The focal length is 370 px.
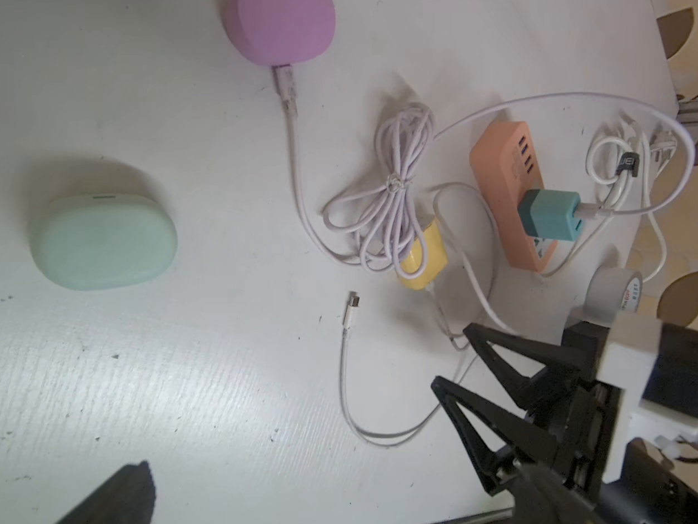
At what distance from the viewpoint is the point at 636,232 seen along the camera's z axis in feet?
2.256

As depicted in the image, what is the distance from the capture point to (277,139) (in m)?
0.230

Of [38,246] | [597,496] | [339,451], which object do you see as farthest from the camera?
[339,451]

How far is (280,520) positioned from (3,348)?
22.4 cm

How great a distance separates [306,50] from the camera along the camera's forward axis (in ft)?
0.679

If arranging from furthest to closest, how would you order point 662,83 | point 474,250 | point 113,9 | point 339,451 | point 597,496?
point 662,83 → point 474,250 → point 339,451 → point 597,496 → point 113,9

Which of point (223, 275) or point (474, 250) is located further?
point (474, 250)

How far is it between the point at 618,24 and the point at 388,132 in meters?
0.423

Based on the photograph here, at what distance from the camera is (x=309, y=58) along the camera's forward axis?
0.687 feet

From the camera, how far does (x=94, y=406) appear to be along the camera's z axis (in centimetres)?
19.0

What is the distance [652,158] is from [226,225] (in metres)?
0.743

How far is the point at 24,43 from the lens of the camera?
152 mm

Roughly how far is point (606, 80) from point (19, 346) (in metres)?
0.642

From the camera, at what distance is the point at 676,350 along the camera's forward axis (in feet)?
0.661

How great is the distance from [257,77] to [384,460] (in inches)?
12.79

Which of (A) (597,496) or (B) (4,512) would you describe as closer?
(B) (4,512)

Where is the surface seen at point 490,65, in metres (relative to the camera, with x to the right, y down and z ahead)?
(0.127, -0.165, 0.347)

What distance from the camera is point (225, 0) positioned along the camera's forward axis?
198 millimetres

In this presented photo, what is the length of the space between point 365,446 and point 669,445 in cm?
21.3

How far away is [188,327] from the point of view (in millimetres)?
215

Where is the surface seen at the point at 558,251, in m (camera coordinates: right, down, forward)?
(0.276, -0.012, 0.506)

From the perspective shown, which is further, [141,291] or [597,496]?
[597,496]

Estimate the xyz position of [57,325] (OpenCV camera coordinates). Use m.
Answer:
(-0.143, 0.029, 0.175)
